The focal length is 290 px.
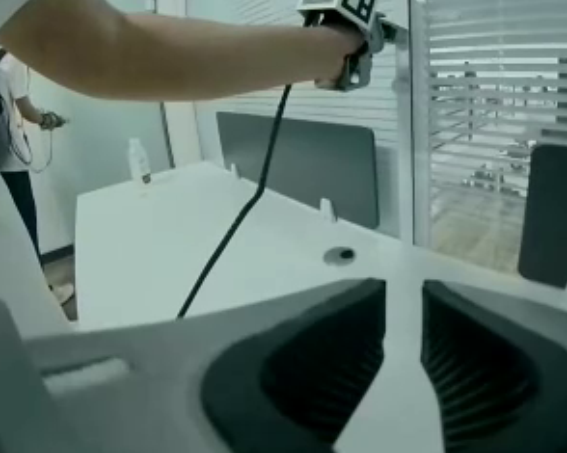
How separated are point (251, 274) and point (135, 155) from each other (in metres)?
0.82

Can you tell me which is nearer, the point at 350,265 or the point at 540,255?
the point at 540,255

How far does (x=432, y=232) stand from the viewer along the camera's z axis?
1.766 ft

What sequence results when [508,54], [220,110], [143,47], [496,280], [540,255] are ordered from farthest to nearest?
[220,110]
[496,280]
[540,255]
[508,54]
[143,47]

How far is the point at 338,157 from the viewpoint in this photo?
2.117 feet

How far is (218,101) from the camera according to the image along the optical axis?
1.15 metres

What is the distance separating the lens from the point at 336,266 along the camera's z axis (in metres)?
0.57

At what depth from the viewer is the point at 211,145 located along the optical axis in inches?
53.49

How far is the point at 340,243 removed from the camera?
2.087ft

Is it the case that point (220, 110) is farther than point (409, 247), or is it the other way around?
point (220, 110)

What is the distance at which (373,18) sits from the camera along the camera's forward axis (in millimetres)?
303

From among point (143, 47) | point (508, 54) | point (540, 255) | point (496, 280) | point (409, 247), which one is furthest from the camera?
point (409, 247)

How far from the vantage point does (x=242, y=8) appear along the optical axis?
825 millimetres

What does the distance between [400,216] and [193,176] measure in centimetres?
90.9

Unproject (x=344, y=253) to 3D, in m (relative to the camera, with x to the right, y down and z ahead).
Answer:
(0.119, 0.057, 0.605)

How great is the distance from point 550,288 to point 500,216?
148 mm

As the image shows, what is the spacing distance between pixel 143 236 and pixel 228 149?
18.36 inches

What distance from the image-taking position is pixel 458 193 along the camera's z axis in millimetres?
460

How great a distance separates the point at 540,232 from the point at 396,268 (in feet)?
0.86

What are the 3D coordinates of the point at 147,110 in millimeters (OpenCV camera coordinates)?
(-1117, -827, 2272)

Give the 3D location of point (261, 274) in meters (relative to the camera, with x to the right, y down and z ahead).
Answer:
(-0.044, 0.093, 0.610)

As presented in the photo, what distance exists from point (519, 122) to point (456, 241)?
0.857 ft

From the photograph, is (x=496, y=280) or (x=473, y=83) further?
(x=496, y=280)
